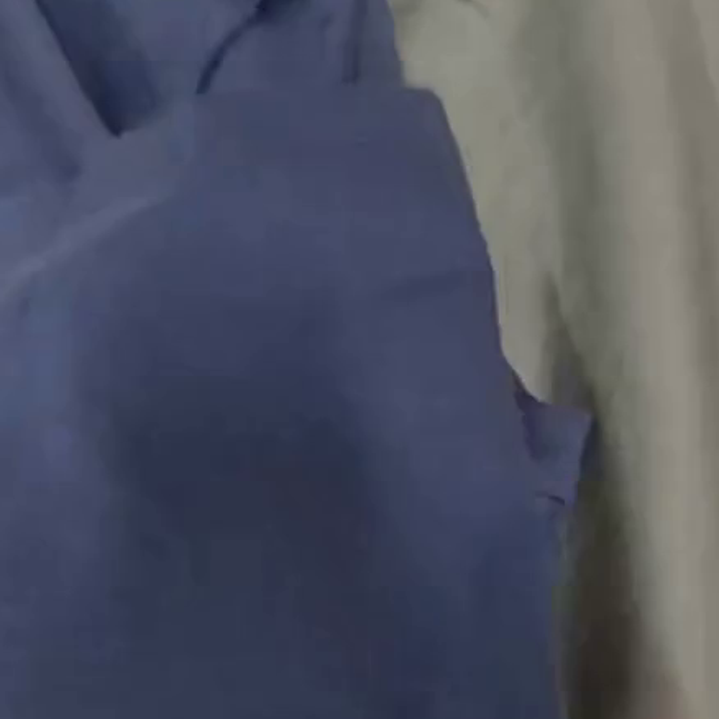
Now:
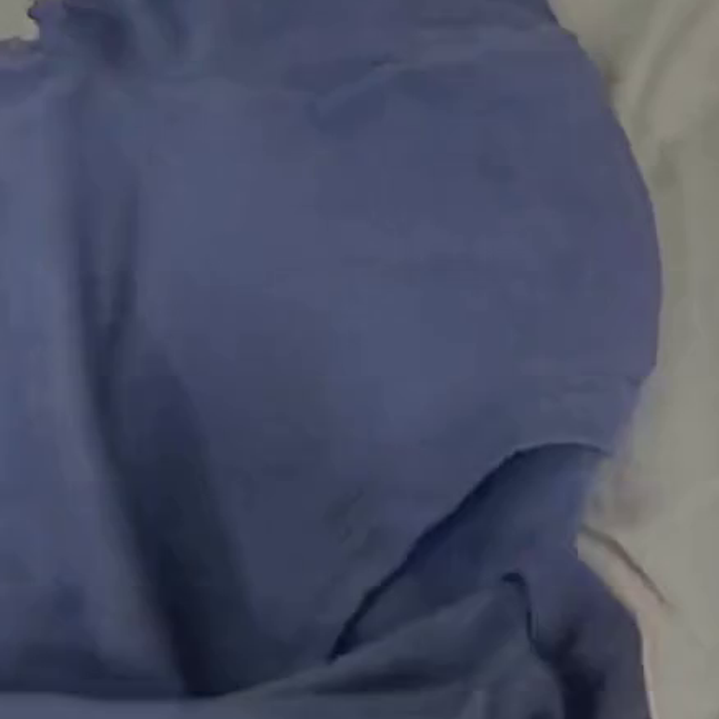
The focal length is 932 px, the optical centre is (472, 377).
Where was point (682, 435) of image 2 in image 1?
out of view
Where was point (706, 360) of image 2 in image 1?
out of view
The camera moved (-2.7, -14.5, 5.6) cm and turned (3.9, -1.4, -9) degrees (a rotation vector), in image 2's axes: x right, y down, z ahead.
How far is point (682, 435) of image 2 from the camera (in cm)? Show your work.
Same point in image 1: out of view, so can't triangulate
Estimated depth ≈ 22.7 cm
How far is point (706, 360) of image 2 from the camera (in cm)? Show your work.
Same point in image 1: out of view, so can't triangulate
Estimated depth ≈ 23.6 cm
